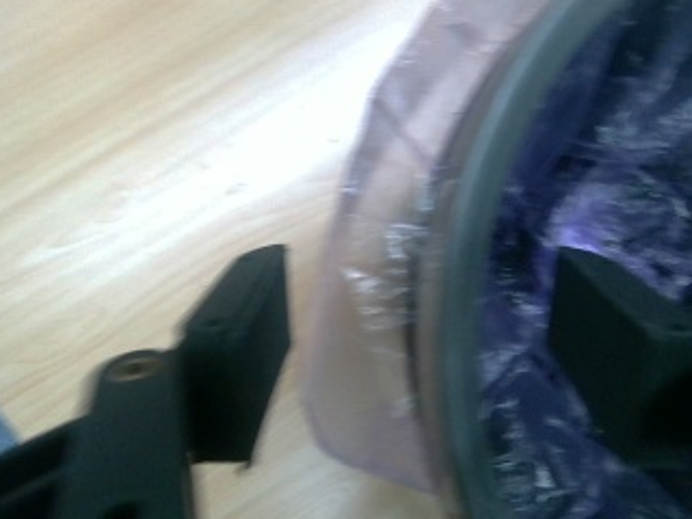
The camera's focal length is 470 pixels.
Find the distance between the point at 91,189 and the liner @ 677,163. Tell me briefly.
39.3 cm
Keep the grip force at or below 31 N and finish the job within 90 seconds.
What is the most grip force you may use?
31 N
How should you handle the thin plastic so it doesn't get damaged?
Grip it gently and avoid tearing it.
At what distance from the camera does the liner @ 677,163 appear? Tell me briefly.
22.5 cm from the camera.
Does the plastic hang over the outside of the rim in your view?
Yes, it does.
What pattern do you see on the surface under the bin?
It has a light wood-grain pattern with streaks.
